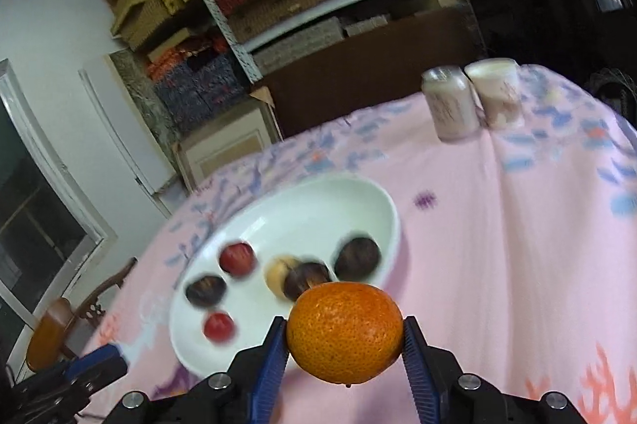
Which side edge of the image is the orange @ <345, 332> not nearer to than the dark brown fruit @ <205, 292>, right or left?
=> left
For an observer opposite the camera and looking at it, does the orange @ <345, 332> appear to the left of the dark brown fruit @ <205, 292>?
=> yes
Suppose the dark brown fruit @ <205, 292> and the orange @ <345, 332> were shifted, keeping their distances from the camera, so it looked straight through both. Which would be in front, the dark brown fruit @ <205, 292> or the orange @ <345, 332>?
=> the orange
